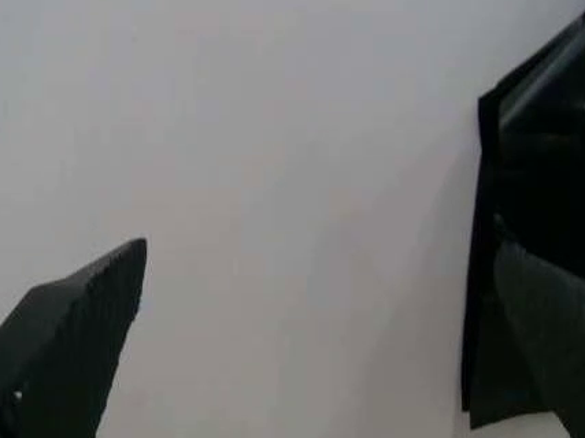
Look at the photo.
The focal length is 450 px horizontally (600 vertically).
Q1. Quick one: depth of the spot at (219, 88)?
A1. About 17.9 in.

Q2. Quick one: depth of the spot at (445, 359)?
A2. About 19.5 in.

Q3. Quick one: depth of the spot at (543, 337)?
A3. About 4.0 in.

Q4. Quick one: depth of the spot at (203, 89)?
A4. About 17.9 in.

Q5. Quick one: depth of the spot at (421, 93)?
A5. About 18.0 in.

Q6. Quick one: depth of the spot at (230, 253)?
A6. About 18.8 in.

